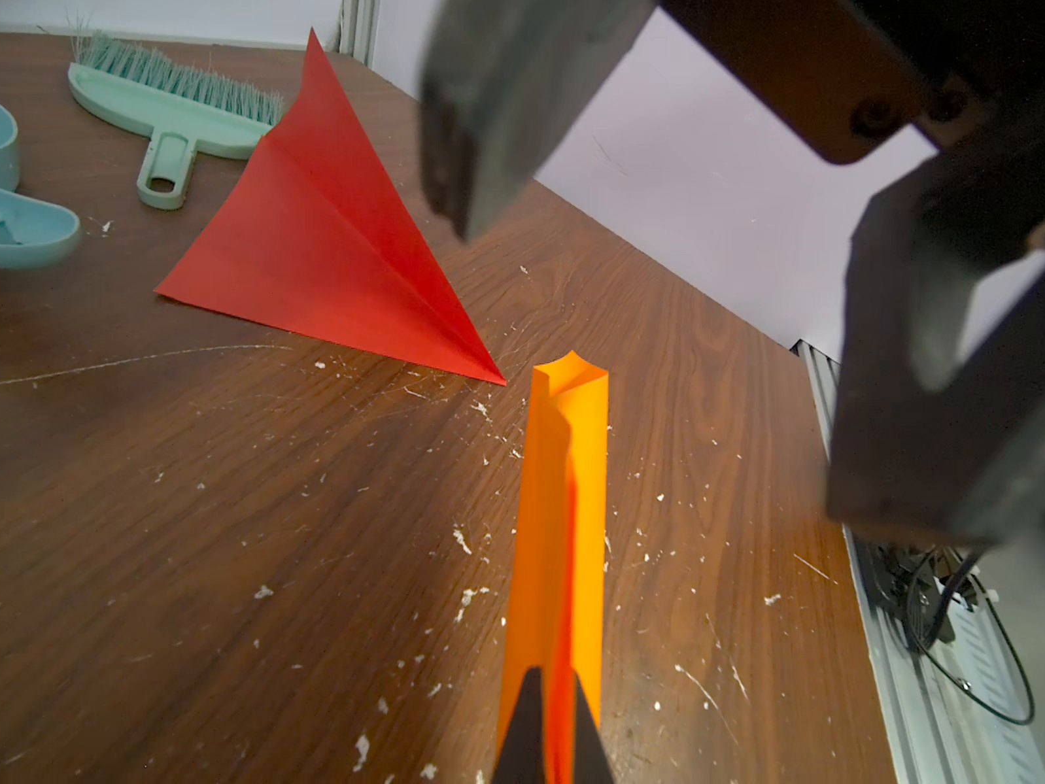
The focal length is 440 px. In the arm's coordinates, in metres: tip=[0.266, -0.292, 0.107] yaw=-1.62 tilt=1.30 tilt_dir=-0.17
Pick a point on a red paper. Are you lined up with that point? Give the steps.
Red paper: at (325, 230)
Spot straight below the gripper: (449, 768)
Offset right in the image ≈ -0.135 m
Offset up in the image ≈ 0.275 m
Image right, in the arm's axes = (cos(yaw), sin(yaw)) = (cos(-1.62), sin(-1.62)) = (-0.049, -0.999)
Image up, in the arm's axes = (-sin(yaw), cos(yaw)) = (0.999, -0.049)
Move = offset right × image right + offset up × image up = -0.135 × (-0.049, -0.999) + 0.275 × (0.999, -0.049) = (0.281, 0.121) m
Target = tip + move = (0.266, -0.292) + (0.281, 0.121) = (0.547, -0.171) m
Distance to move = √(0.281² + 0.121²) = 0.306 m
Lined up (within 0.02 m)? 0.306 ≥ 0.02, so no
